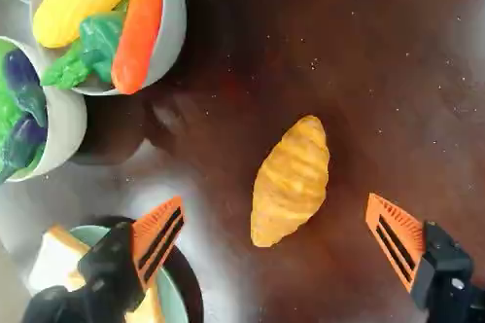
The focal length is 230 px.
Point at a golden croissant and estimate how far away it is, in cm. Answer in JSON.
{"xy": [293, 175], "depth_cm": 20.7}
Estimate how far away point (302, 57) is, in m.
0.23
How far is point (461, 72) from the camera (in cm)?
20.0
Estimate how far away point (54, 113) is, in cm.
24.4
